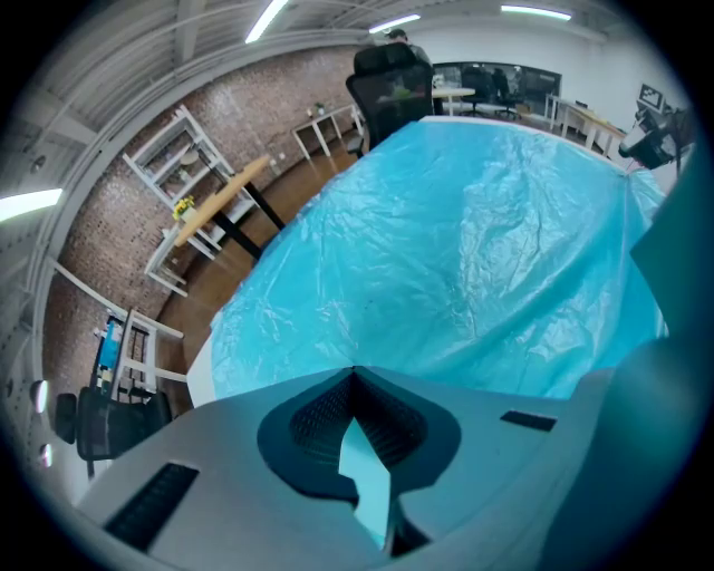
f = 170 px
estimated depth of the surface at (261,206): 132.1 cm
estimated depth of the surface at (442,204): 15.5 cm
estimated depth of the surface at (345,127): 342.1 cm
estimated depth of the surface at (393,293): 12.3 cm
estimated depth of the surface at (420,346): 9.8 cm
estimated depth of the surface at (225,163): 176.4 cm
